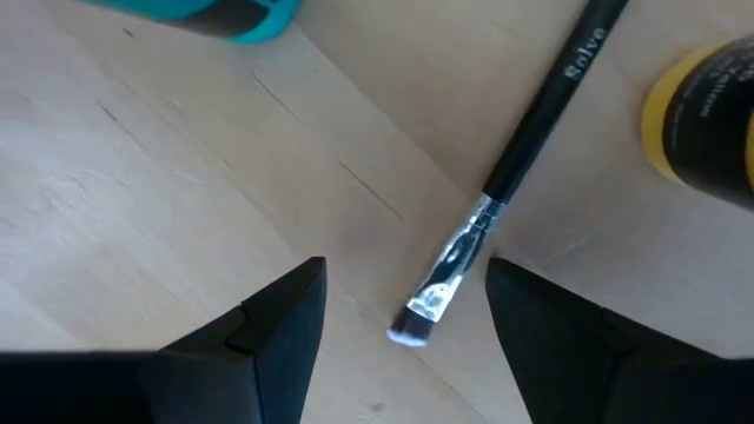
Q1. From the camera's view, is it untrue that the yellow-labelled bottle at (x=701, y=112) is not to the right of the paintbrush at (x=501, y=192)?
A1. yes

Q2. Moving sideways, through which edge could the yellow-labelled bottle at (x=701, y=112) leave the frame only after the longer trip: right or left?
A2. left

